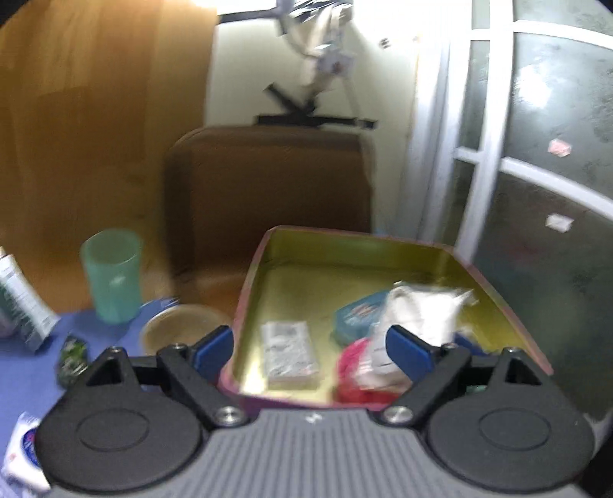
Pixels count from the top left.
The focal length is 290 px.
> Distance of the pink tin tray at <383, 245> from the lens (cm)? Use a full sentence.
The camera sees the pink tin tray at <383, 245> at a depth of 45.3 centimetres.
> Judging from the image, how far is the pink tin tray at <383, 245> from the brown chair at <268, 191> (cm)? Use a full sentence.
As the crow flies, the pink tin tray at <383, 245> to the brown chair at <268, 191> is 20.0 centimetres.
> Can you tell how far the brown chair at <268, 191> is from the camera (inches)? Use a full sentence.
From the lens, the brown chair at <268, 191> is about 16.3 inches away.
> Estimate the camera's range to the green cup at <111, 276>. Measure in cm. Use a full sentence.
The camera is separated from the green cup at <111, 276> by 26.3 centimetres.
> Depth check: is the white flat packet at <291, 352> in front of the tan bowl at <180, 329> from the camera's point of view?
nope
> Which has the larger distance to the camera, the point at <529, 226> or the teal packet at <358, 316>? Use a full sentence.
Depth comparison of the point at <529, 226> and the teal packet at <358, 316>: the farther is the point at <529, 226>.
